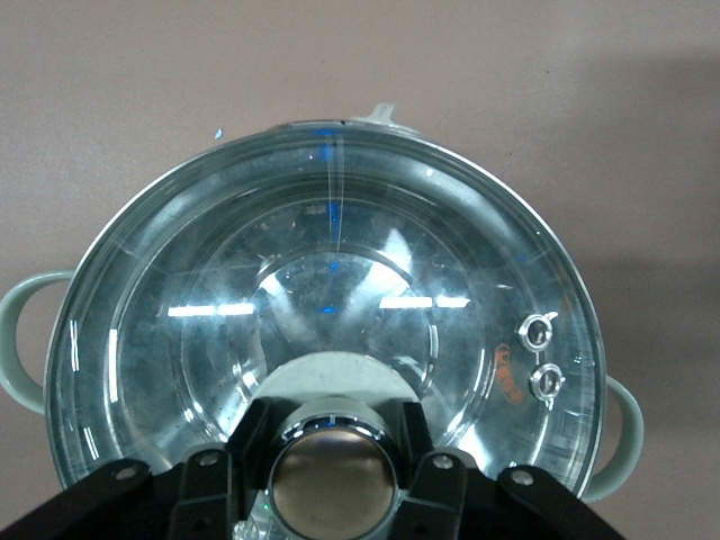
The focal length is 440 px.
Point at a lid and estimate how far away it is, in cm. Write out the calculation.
Pixel: (306, 239)
Opposite edges: (65, 300), (592, 309)
Apparent size = √((592 − 65)² + (309 − 300)²) = 527 px
Actual size ≈ 22.7 cm
Distance from the camera = focal length × actual size ÷ apparent size = 440 × 22.7 ÷ 527 = 19.0 cm
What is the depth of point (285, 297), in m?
0.21
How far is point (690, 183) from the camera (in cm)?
31.7
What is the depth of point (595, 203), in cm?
31.6
